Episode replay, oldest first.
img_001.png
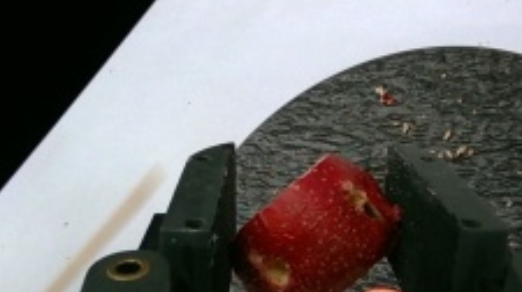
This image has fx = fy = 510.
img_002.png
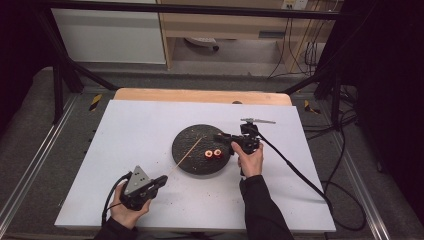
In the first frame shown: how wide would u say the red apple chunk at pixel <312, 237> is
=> 21 mm
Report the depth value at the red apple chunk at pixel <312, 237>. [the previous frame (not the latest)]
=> 90 mm
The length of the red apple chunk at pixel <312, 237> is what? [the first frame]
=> 31 mm
